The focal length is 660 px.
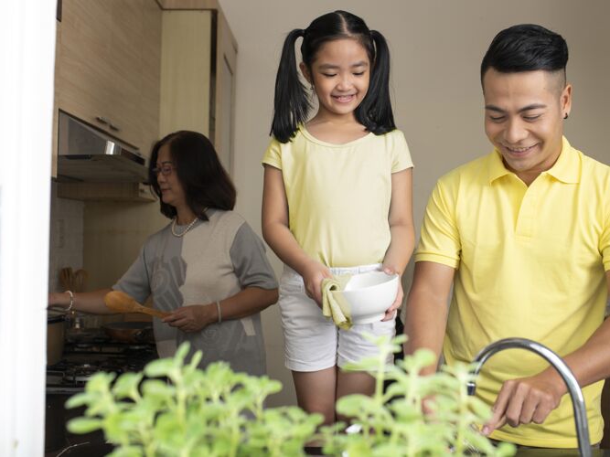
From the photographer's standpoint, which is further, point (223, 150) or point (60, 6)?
point (223, 150)

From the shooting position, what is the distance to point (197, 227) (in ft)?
7.07

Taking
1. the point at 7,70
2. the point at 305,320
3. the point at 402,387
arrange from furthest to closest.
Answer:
the point at 305,320
the point at 7,70
the point at 402,387

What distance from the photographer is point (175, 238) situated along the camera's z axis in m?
2.17

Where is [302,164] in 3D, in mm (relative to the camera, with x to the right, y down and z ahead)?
(-7, -155, 1592)

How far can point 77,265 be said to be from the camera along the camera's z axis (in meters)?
3.22

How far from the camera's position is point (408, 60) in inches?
146

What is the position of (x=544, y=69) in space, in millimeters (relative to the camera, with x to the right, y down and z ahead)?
(464, -307, 1276)

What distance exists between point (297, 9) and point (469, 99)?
42.9 inches

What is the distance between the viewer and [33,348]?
2.03 ft

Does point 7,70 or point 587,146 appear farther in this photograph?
point 587,146

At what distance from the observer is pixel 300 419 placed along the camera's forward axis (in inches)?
18.5

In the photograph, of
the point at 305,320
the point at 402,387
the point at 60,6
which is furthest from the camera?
the point at 60,6

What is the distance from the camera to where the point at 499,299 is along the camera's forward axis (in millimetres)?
1380

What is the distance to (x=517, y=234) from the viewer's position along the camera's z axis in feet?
4.53

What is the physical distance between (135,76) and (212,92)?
0.51 m

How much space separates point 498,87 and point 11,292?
1010mm

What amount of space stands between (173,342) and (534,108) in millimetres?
1374

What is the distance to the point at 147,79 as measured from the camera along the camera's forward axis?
9.67 ft

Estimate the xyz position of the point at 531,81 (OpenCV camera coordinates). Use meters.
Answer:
(0.44, -0.28, 1.27)

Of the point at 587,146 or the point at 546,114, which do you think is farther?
the point at 587,146

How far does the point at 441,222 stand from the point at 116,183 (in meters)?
1.99

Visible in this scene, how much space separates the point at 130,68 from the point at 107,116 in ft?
1.26
